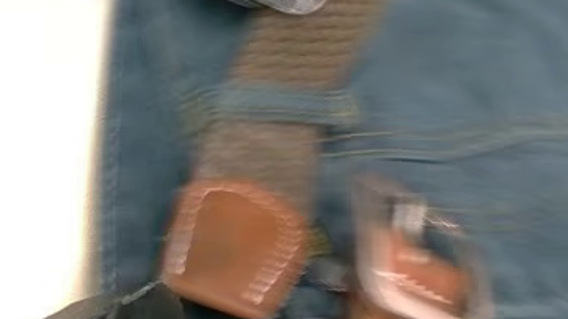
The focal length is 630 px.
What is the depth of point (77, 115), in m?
0.18
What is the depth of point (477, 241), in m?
0.19
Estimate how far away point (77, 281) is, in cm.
15.1
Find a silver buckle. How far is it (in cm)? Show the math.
Location: (385, 204)
Endpoints: (355, 229), (492, 302)
Size in pixels = √((492 − 355)² + (302 − 229)²) = 155 px
Actual size ≈ 4.3 cm
Depth = focal length × actual size ÷ size in pixels = 630 × 4.3 ÷ 155 = 17.5 cm
